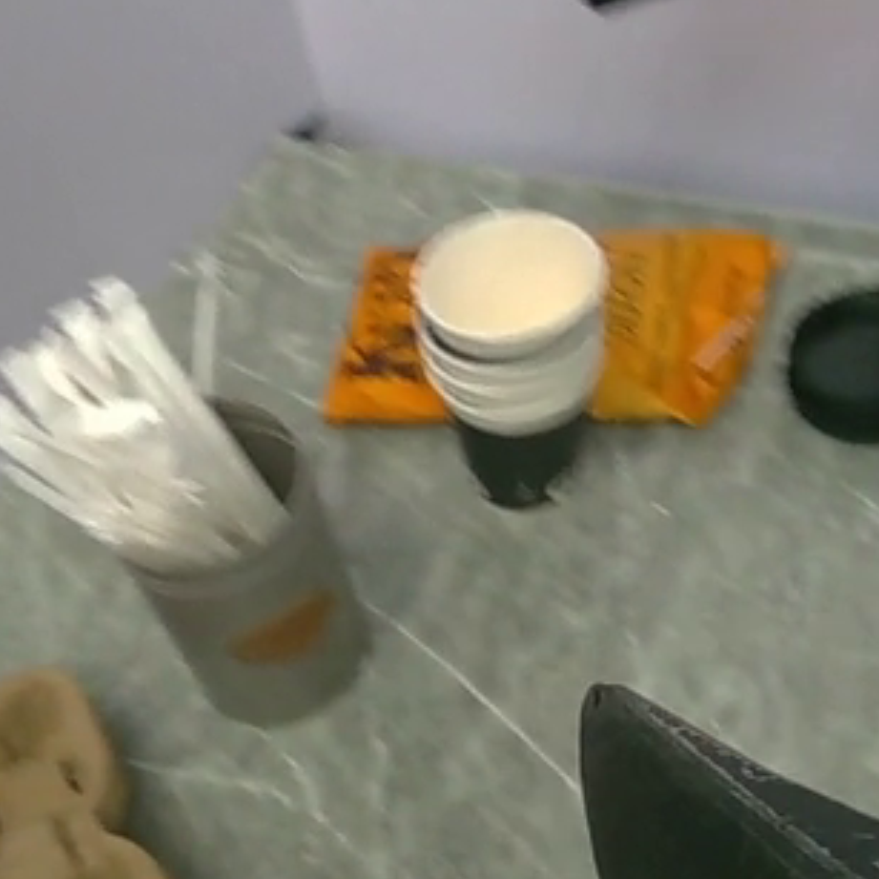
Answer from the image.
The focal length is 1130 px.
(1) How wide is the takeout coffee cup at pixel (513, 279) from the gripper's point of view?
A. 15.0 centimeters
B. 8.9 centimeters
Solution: B
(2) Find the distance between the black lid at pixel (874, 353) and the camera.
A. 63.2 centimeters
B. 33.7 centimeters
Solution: A
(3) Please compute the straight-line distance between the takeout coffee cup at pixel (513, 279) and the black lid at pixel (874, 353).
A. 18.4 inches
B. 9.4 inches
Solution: B
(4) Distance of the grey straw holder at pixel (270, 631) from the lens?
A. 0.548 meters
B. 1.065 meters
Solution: A
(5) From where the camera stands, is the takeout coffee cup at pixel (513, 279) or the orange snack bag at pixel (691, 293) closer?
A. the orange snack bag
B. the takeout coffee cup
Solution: B
